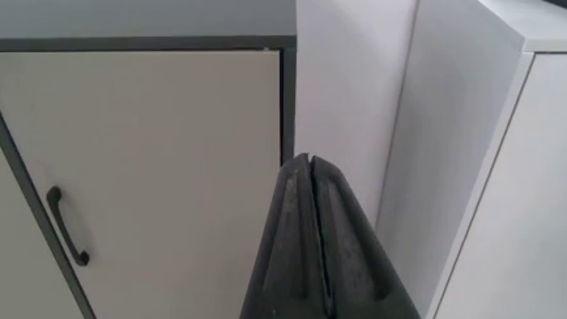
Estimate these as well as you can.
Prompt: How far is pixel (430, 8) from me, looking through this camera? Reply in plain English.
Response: From the lens, pixel (430, 8) is about 14.9 inches away.

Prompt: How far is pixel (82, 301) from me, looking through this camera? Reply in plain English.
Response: From the lens, pixel (82, 301) is about 15.2 inches away.

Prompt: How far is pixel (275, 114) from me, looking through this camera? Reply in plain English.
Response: From the lens, pixel (275, 114) is about 10.6 inches away.

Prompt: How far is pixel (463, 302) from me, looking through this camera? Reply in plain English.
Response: From the lens, pixel (463, 302) is about 14.6 inches away.

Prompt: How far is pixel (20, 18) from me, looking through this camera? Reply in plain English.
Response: From the lens, pixel (20, 18) is about 11.1 inches away.

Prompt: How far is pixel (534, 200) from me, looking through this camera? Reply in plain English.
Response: From the lens, pixel (534, 200) is about 11.7 inches away.

